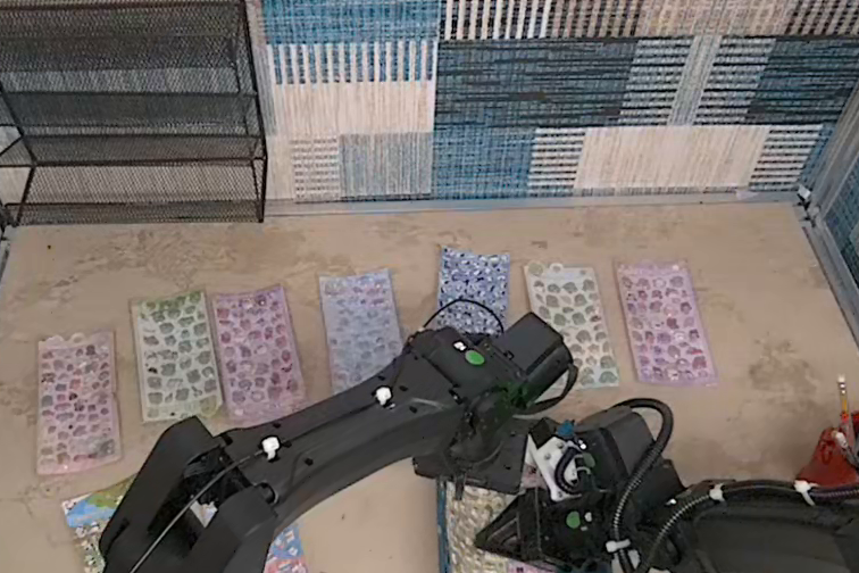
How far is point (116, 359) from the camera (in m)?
1.063
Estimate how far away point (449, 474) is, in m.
0.798
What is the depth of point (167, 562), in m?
0.524
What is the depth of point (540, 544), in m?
0.807
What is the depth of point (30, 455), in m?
0.984
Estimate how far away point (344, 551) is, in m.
0.918
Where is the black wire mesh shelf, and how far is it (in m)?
(84, 91), 1.120 m
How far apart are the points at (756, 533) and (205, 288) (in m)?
0.746
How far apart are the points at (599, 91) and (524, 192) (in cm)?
19.0
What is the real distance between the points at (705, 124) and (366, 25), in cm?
48.9
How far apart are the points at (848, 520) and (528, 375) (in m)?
0.266
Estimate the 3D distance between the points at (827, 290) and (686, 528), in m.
0.611
